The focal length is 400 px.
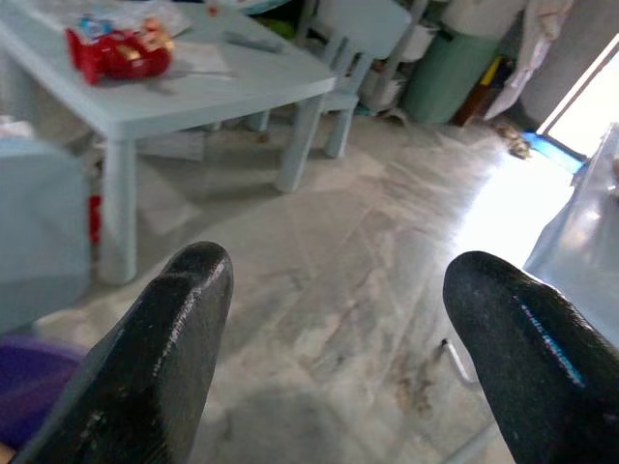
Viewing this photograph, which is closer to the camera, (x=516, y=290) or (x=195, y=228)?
(x=516, y=290)

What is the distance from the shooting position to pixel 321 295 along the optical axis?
1.12 m

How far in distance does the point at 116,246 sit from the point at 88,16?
45.3cm

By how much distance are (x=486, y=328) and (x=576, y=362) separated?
2.3 centimetres

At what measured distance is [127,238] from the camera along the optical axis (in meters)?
0.86

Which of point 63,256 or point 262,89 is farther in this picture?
point 262,89

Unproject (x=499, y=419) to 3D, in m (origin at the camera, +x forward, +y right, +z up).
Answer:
(0.080, 0.039, -0.039)

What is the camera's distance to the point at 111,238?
33.48 inches

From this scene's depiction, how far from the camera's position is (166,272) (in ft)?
0.27

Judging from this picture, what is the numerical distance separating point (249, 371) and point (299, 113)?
0.77 m

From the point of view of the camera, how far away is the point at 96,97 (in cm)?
68.6

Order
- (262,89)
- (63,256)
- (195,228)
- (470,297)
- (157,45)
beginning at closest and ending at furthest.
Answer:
1. (470,297)
2. (63,256)
3. (157,45)
4. (262,89)
5. (195,228)

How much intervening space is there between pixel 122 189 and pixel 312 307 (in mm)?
566

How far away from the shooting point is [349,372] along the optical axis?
98.2 cm

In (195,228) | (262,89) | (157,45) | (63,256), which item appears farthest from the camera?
(195,228)

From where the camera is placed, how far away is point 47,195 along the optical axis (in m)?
0.34

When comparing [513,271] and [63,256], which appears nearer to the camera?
[513,271]

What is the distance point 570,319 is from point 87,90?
0.80 meters

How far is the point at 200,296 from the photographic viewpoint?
0.07m

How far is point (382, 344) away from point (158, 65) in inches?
33.84

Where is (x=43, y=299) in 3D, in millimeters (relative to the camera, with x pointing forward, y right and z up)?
(394, -268, -69)

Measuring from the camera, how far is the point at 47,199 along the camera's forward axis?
346 millimetres

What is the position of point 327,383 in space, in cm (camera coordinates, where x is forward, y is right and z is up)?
(94.4, 4.2, -36.8)
